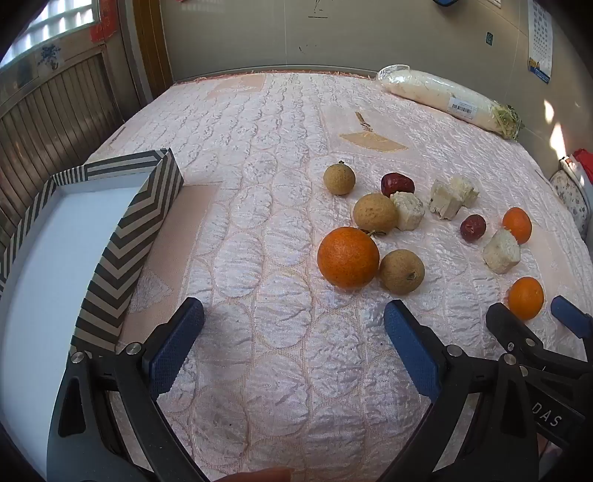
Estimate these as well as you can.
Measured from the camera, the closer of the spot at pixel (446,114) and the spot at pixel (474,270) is the spot at pixel (474,270).
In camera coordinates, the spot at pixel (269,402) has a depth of 8.6 centimetres.
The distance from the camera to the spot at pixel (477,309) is 10.8 centimetres.
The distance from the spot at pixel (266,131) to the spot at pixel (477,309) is 25.2 centimetres.
